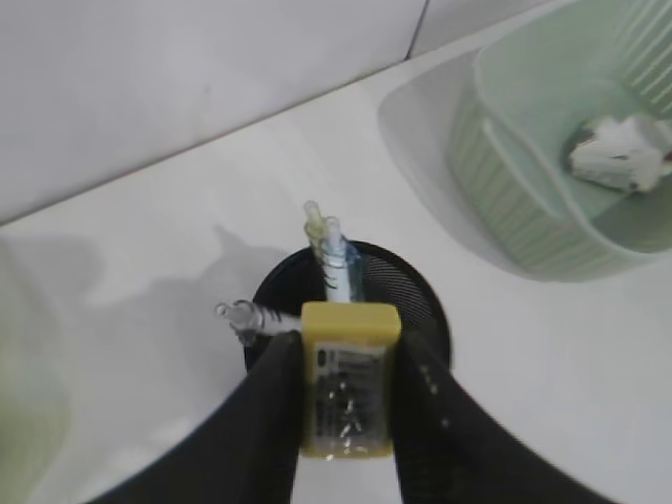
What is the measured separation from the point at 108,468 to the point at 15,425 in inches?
2.02

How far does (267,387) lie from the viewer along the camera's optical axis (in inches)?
3.59

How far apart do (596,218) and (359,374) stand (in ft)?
1.01

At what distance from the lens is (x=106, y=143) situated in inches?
11.64

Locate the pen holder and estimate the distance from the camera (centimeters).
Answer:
(404,293), 22.4 centimeters

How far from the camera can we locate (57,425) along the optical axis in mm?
265

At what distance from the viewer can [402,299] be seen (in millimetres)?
224

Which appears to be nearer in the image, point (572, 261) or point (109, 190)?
point (572, 261)

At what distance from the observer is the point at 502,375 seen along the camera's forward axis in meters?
0.31

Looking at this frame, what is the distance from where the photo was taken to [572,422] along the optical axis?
30.1 cm

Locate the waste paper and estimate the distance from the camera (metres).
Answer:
(620, 152), 0.358 metres

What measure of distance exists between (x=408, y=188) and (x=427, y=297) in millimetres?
143

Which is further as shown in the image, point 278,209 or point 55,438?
point 278,209

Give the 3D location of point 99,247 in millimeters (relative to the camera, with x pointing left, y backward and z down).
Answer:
(138, -304, 9)

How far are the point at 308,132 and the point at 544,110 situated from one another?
0.590 feet

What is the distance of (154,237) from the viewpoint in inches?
12.23

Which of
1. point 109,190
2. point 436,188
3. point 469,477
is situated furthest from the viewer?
point 436,188

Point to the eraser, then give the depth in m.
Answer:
[347, 377], 0.107 m

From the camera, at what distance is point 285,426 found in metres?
0.09

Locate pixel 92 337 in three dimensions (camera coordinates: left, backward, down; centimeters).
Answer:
(13.3, -28.4, 5.7)
